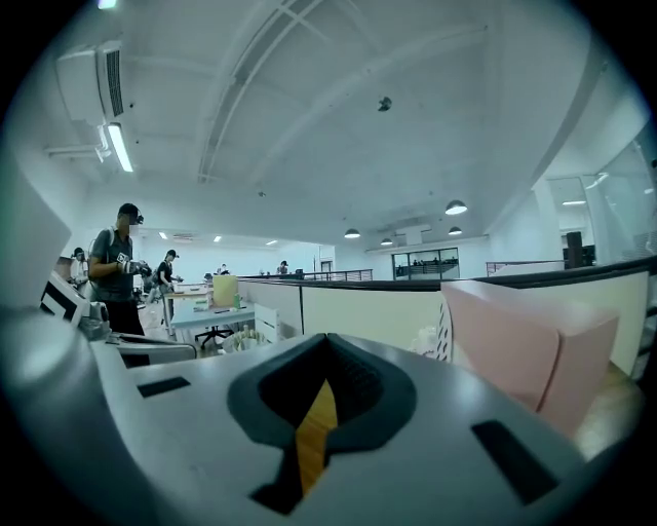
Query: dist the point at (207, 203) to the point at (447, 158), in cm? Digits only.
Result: 560.4
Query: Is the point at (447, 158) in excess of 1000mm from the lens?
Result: Yep.
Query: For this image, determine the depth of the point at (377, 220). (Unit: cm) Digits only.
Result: 579.1
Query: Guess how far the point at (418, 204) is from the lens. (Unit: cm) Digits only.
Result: 460.1
